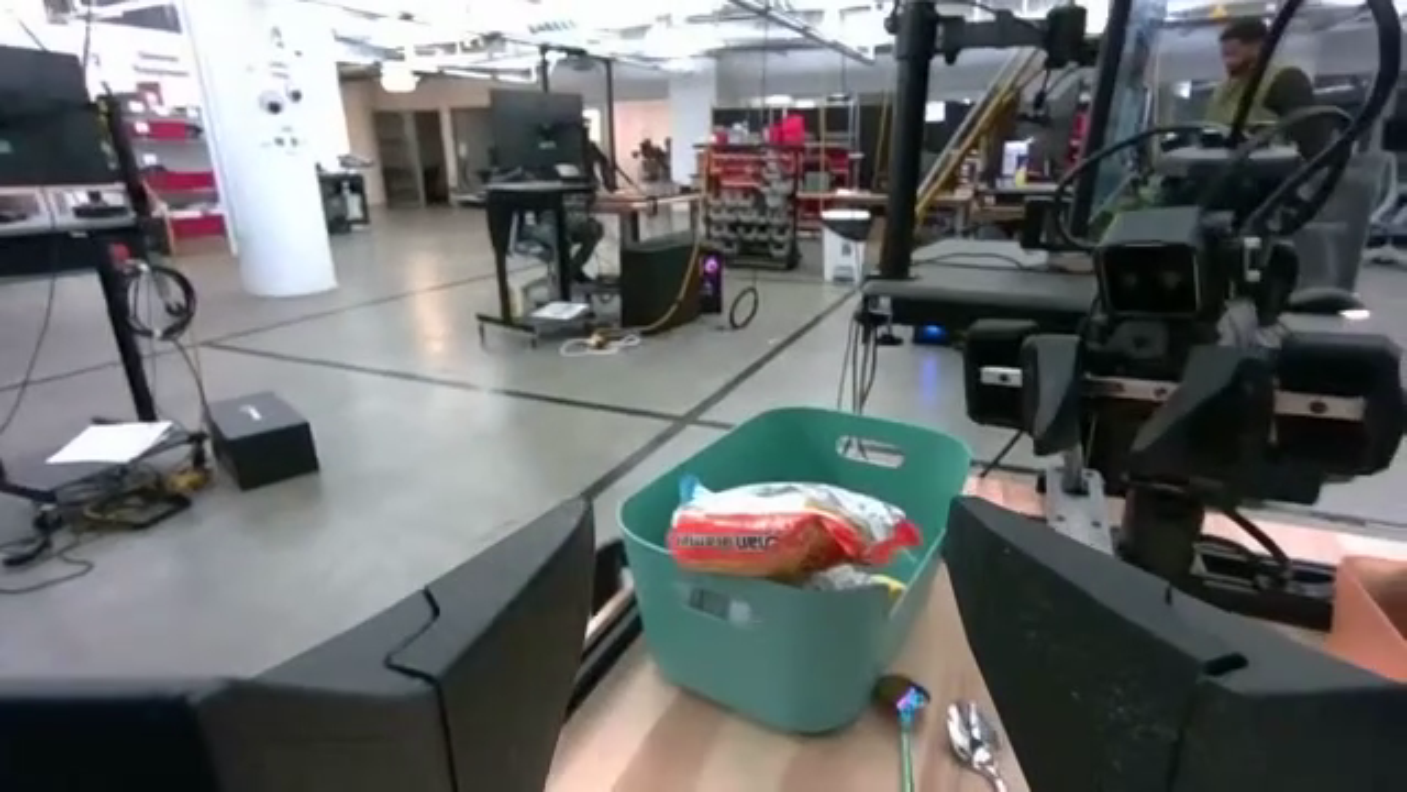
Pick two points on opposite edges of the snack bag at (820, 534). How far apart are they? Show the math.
True size ~ 14.5 cm
Opposite edges: (674, 524), (920, 541)
Size in the image = sqrt((920 - 674)**2 + (541 - 524)**2) = 247 px
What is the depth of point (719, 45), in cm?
563.4
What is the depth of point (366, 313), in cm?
522.6
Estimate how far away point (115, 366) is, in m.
3.725
